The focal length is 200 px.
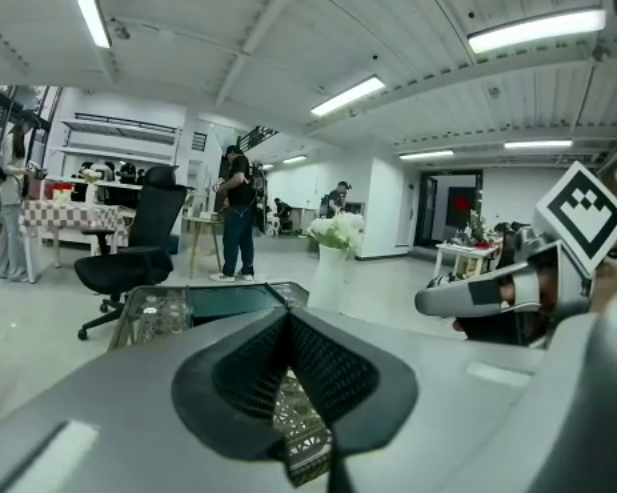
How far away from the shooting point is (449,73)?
163.7cm

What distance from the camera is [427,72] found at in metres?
1.762

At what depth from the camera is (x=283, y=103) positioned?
302.5 cm

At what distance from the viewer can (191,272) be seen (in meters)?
2.190

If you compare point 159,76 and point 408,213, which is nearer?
point 159,76

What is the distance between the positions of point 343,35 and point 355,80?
860 millimetres

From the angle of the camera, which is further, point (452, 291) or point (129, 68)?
point (129, 68)

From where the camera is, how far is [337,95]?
2.068m

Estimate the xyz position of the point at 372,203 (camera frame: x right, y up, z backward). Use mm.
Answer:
(1422, 926, -4294)

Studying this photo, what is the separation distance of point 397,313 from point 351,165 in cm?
351.8

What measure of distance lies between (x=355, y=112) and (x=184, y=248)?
3.602 m

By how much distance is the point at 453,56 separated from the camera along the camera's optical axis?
1369mm

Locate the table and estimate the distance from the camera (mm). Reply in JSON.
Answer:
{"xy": [152, 315], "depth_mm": 449}

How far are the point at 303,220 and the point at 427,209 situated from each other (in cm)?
361.4

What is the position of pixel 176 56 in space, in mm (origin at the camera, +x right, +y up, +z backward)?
(-1740, 2474, -1603)

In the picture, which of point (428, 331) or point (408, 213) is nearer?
point (428, 331)

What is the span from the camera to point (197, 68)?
1937 mm

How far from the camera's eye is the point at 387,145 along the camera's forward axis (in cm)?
427.6
